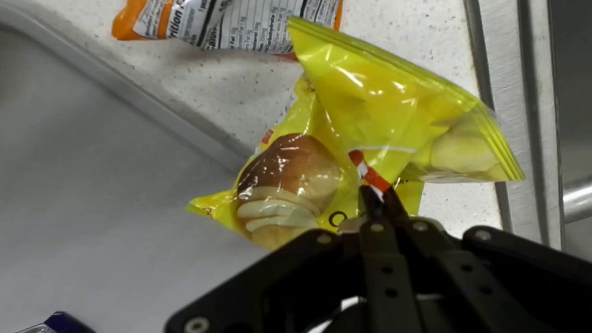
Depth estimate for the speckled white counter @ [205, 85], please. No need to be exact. 244 mm
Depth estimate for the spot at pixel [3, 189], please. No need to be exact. 279 mm
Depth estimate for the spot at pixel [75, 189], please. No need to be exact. 280 mm
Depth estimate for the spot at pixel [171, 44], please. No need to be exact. 231 mm
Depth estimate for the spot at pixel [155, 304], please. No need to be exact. 347 mm
